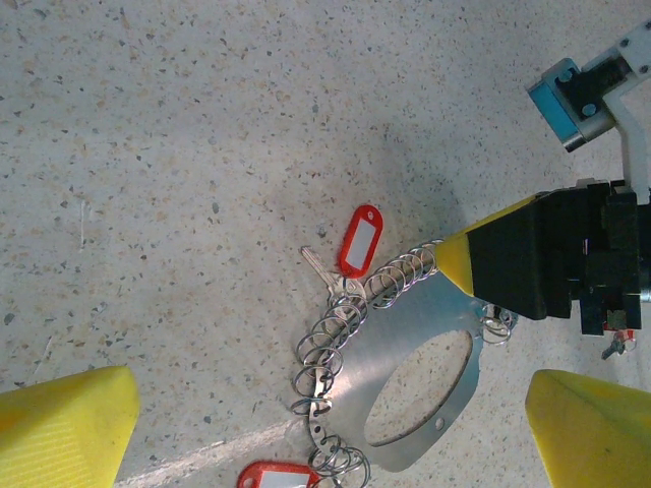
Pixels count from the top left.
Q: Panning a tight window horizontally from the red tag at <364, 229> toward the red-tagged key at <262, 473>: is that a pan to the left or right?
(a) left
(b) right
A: (a) left
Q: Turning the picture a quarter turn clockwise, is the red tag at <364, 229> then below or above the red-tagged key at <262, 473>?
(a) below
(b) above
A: (a) below
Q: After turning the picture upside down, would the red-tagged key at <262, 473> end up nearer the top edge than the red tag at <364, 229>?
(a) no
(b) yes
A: (b) yes
